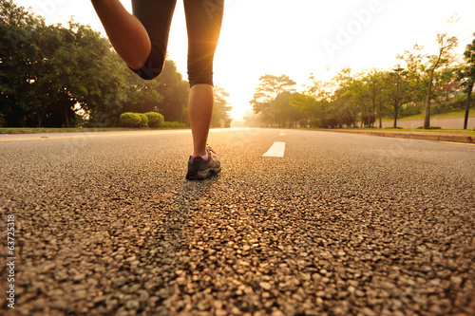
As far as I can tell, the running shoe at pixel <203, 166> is 114.2 centimetres from the camera.
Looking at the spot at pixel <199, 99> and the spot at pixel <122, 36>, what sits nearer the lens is the spot at pixel <122, 36>.
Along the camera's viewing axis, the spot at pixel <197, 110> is 116.0 centimetres out.
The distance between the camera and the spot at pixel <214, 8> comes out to 116.8 centimetres.
